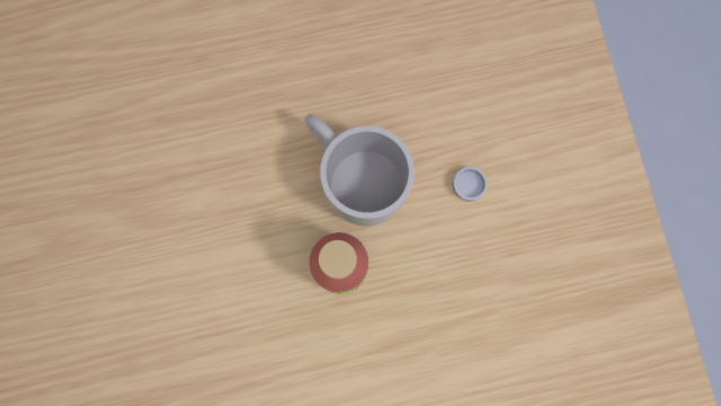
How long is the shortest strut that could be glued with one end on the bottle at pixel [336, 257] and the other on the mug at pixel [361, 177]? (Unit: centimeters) approx. 1.6cm
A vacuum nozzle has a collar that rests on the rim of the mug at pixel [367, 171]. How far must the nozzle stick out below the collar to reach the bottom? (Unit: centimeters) approx. 6.4cm
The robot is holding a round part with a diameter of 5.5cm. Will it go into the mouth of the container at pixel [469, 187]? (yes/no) no
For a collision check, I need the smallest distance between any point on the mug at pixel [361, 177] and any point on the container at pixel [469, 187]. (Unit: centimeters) approx. 4.3cm
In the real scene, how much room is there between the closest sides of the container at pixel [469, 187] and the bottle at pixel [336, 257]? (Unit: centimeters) approx. 10.5cm
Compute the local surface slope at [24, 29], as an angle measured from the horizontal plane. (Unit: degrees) approx. 0°
